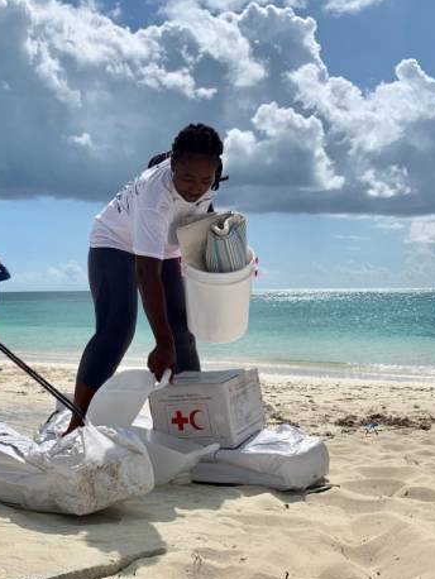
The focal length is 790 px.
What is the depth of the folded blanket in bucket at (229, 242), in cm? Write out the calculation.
Endpoints: (227, 213), (227, 273)
Actual span ≈ 25.2 cm
Apparent span = 273 − 213 = 60 px
Depth = focal length × actual span / apparent span = 790 × 25.2 / 60 = 331.8 cm
